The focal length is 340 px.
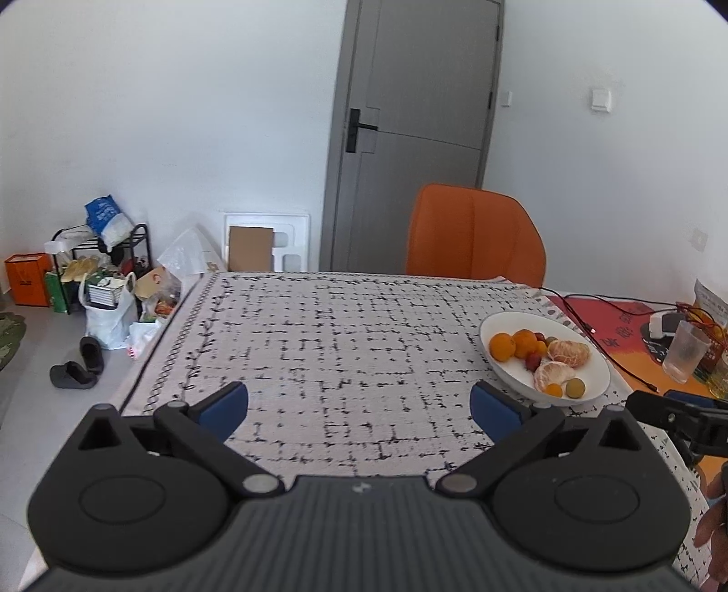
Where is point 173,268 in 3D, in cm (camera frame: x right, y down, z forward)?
(-95.0, -17.8, 152.6)

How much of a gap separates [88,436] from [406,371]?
368 mm

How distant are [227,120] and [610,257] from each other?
70.97 inches

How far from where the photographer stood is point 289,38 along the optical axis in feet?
4.217

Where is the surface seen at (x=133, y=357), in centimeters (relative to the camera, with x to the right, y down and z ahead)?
(-106.4, 25.3, 131.2)

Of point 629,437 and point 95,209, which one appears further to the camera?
point 95,209

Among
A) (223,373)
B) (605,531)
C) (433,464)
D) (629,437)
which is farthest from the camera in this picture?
(223,373)

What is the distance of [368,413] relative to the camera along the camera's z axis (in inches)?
13.32

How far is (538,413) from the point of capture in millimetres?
85

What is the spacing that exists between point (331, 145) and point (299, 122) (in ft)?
0.680

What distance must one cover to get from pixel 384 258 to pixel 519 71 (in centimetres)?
131.4

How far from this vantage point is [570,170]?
1.095 meters

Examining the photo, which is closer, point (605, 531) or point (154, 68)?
point (605, 531)

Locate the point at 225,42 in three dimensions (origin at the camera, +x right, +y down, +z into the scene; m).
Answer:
(-0.685, -1.325, 1.232)

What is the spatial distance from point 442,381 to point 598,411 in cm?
22.8

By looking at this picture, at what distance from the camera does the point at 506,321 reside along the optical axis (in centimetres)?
48.1

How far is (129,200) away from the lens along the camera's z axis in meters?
1.522

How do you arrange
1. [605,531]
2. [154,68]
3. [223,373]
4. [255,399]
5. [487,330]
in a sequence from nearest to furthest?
[605,531]
[255,399]
[223,373]
[487,330]
[154,68]

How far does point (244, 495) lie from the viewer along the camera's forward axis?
5.5 centimetres

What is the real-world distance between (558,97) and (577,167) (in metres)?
0.355

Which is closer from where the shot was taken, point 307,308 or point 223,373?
point 223,373

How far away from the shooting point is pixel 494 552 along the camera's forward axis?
0.040m

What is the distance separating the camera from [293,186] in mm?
1668
